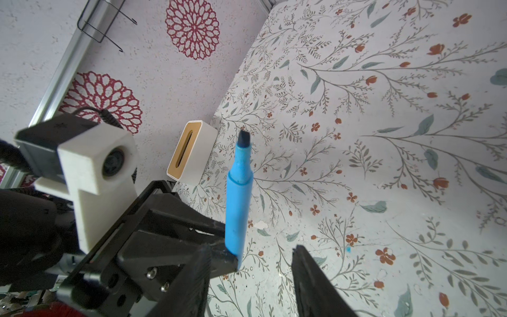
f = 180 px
Depth estimate for the blue pen, please. Round it. Use a full sentence.
The image puts the blue pen at a depth of 9 centimeters.
Would a ruler show the blue pen as wider than 3 centimeters? True or false?
false
